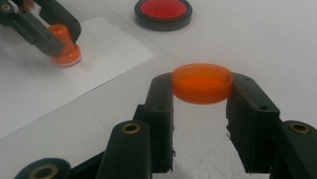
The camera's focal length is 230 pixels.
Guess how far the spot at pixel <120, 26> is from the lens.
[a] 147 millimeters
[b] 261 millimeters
b
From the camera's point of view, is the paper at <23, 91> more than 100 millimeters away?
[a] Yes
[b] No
a
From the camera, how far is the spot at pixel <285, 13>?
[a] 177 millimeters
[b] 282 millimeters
b
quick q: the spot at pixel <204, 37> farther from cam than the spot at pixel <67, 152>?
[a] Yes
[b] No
a
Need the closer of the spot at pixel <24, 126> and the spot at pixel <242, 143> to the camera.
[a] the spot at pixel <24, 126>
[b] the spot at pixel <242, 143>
b
